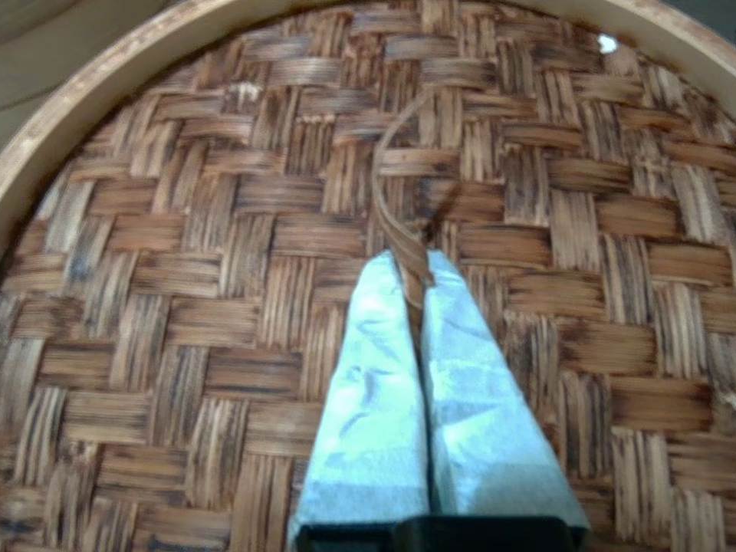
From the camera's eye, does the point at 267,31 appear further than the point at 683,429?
Yes

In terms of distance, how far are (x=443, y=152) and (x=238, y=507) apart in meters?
0.11

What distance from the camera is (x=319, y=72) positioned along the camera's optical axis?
6.46 inches

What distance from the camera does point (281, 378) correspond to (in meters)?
0.13

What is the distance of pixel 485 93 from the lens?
0.514 feet

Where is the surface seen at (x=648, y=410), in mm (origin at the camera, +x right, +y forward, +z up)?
(70, 123, -34)

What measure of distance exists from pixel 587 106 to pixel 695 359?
0.08 metres

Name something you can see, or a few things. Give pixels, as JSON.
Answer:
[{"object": "thin bamboo loop handle", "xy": [407, 248]}]

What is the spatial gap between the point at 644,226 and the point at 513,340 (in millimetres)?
50

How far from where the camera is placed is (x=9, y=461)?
0.13 meters

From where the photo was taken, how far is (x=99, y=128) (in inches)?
6.53

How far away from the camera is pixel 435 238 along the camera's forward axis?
142mm

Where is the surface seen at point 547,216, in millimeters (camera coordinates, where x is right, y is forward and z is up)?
(51, 142, 17)

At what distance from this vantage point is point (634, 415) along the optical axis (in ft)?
0.40

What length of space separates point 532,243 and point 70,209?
143mm

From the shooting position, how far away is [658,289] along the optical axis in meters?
0.13
